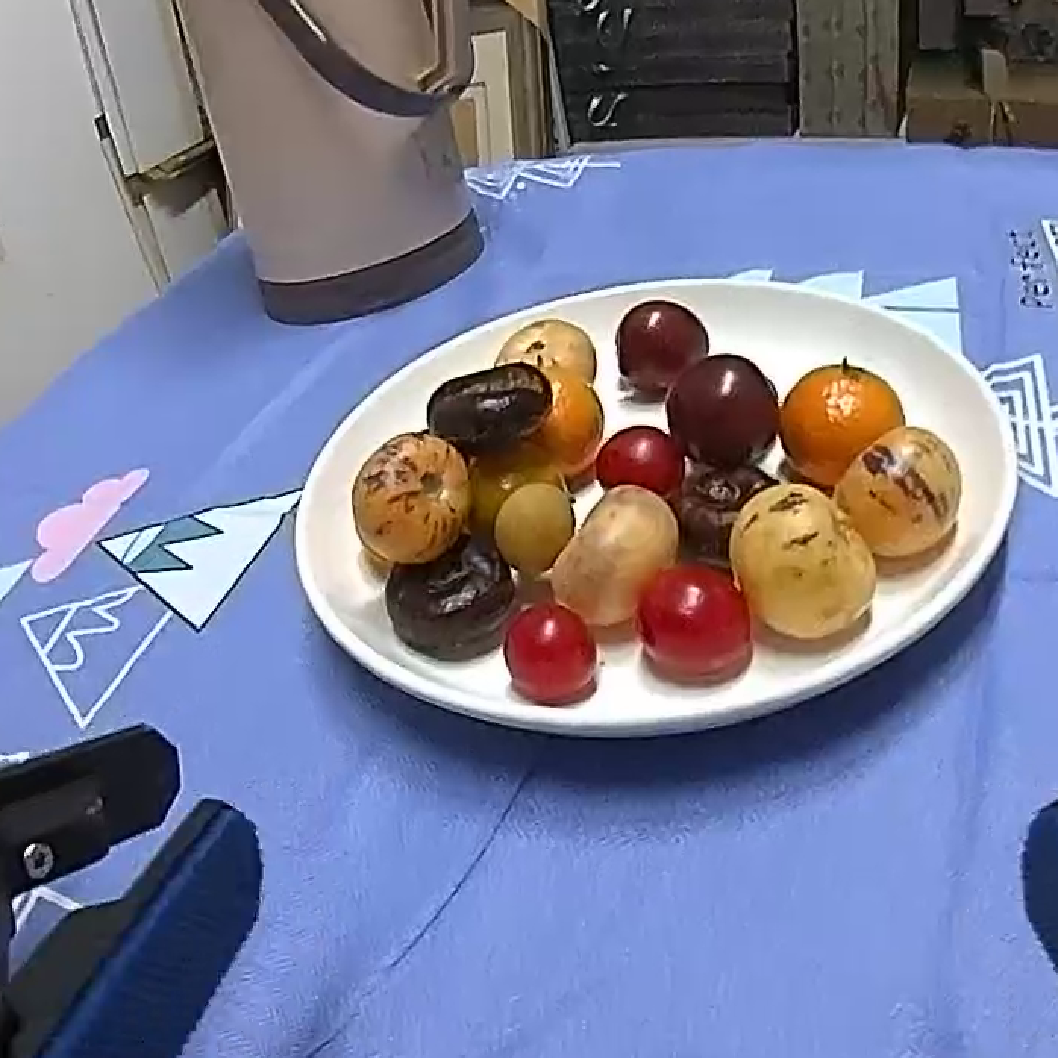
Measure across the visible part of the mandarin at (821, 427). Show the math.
Physical span ≈ 4.4 cm
Edges: (789, 456), (880, 376)
Span in the image = √((880 - 789)² + (456 - 376)²) = 121 px
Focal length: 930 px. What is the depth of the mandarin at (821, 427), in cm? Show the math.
Distance = focal length · physical span / span in the image = 930 · 4.4 / 121 = 33.8 cm
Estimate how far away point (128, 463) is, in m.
0.455
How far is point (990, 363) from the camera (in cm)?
40.6
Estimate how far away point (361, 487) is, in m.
0.280
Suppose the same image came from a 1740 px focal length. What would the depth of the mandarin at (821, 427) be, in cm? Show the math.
Distance = focal length · physical span / span in the image = 1740 · 4.4 / 121 = 63.3 cm
